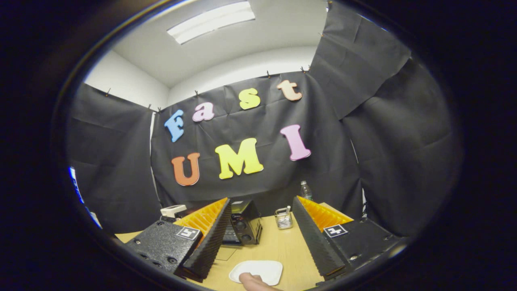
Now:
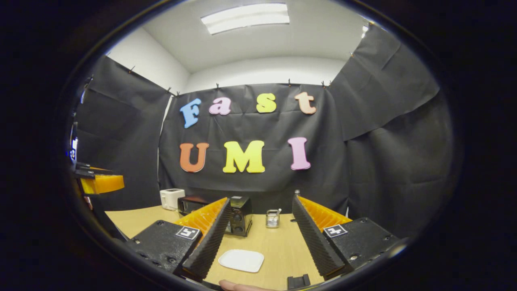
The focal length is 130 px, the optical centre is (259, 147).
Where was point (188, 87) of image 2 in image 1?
[169, 101]
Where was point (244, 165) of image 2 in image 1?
[240, 166]
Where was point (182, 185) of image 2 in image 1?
[183, 200]
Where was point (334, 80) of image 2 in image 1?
[312, 63]
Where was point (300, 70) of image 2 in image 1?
[276, 62]
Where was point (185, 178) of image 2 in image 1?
[184, 192]
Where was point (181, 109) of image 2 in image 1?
[166, 123]
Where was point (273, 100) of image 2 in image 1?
[255, 94]
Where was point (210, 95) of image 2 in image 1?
[191, 103]
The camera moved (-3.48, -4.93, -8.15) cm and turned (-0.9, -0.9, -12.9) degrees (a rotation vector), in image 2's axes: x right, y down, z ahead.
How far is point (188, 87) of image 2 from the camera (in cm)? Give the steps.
Same point in image 1: (169, 101)
Lens distortion: too large to triangulate
Depth: about 208.1 cm
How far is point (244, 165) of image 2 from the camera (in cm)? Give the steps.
Same point in image 1: (240, 166)
Lens distortion: small
Without the rotation = (240, 166) rotated by (0.9, 0.9, 12.9) degrees = (239, 159)
Parallax in y = 159 - 165 = -6 px, too small to triangulate
Depth: about 107.6 cm
